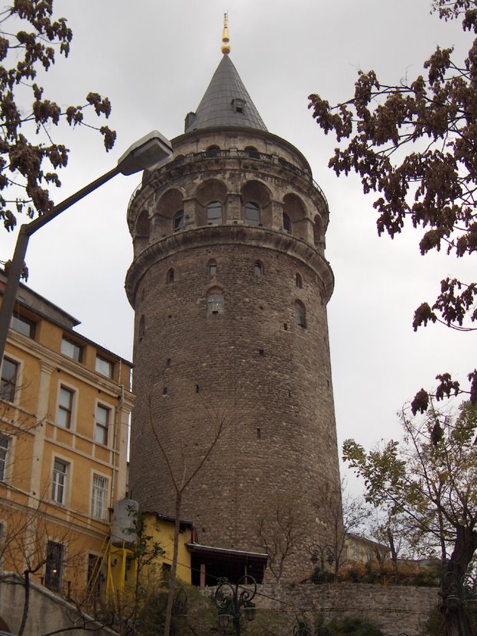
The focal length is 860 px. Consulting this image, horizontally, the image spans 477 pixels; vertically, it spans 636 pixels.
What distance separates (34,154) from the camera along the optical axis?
381 inches

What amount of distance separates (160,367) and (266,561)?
10.3 m

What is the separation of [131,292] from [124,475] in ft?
56.9

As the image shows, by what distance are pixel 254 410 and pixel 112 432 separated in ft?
32.7

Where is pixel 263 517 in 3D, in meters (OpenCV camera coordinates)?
(0.96, 7.72, 33.12)

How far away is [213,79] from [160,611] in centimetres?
3487

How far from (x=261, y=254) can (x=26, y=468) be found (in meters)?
19.5

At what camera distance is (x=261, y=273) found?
129 feet

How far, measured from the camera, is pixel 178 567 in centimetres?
2819

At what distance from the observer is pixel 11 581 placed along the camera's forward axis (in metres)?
18.3

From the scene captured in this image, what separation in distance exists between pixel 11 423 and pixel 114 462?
520 cm

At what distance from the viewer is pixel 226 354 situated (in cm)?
3669

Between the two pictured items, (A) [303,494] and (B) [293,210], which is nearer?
(A) [303,494]

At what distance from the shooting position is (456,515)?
26121 millimetres

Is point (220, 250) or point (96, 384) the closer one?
point (96, 384)

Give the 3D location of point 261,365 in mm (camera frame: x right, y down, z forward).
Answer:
(961, 2005, 36695)

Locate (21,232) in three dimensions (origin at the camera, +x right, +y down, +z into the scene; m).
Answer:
(-2.28, -0.91, 9.08)

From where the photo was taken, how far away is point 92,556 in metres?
24.5

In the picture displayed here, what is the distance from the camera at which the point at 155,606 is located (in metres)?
20.2

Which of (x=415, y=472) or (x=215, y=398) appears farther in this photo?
(x=215, y=398)

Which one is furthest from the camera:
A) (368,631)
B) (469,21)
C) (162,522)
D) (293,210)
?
(293,210)

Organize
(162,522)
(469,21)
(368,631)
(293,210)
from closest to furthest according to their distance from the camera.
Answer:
(469,21), (368,631), (162,522), (293,210)

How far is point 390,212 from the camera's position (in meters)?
10.4
